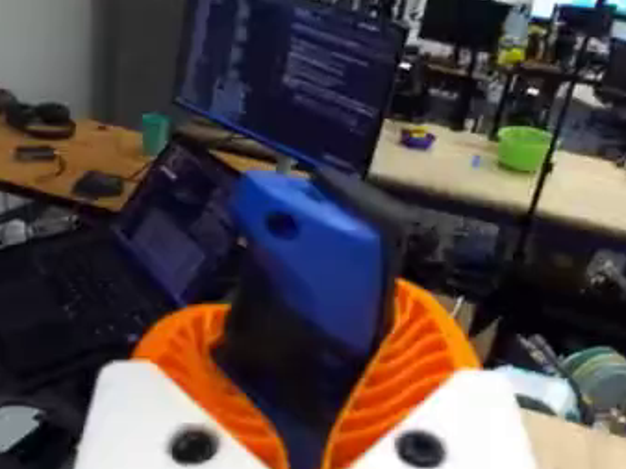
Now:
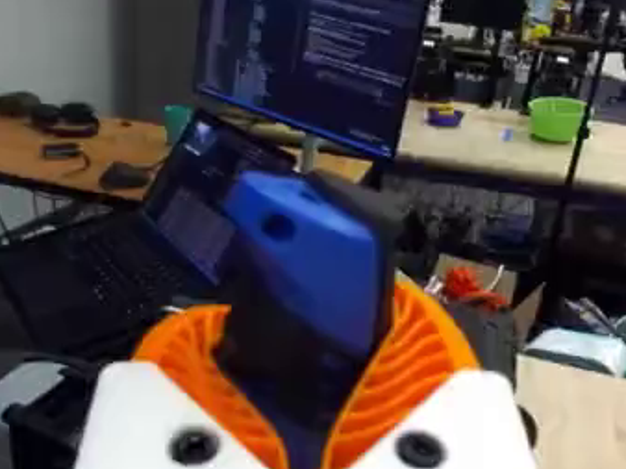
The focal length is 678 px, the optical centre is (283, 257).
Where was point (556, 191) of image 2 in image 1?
[519, 220]
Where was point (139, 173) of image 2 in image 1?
[114, 182]
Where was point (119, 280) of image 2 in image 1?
[90, 299]
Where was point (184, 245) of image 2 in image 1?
[156, 267]
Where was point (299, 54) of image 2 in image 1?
[278, 78]
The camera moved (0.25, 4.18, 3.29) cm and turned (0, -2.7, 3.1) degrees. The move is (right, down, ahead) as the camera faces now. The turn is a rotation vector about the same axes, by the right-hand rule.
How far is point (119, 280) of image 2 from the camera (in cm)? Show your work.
Same point in image 1: (90, 299)
Lens distortion: small
Without the rotation = (90, 299) rotated by (0, 2.7, -3.1) degrees = (127, 308)
Disparity in y = 308 − 280 = 28 px
Pixels from centre = 308 − 257 = 51 px
Depth = (focal length × move down − pixels from centre × move ahead) ÷ disparity = (678 × 4.18 − 51 × 3.29) ÷ 28 = (2834.04 − 167.79) ÷ 28 = 2666.25 ÷ 28 = 95.2 cm
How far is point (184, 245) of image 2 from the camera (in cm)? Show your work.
Same point in image 1: (156, 267)
Lens distortion: small
Without the rotation = (156, 267) rotated by (0, 2.7, -3.1) degrees = (190, 273)
Disparity in y = 273 − 245 = 28 px
Pixels from centre = 273 − 257 = 16 px
Depth = (focal length × move down − pixels from centre × move ahead) ÷ disparity = (678 × 4.18 − 16 × 3.29) ÷ 28 = (2834.04 − 52.64) ÷ 28 = 2781.4 ÷ 28 = 99.3 cm
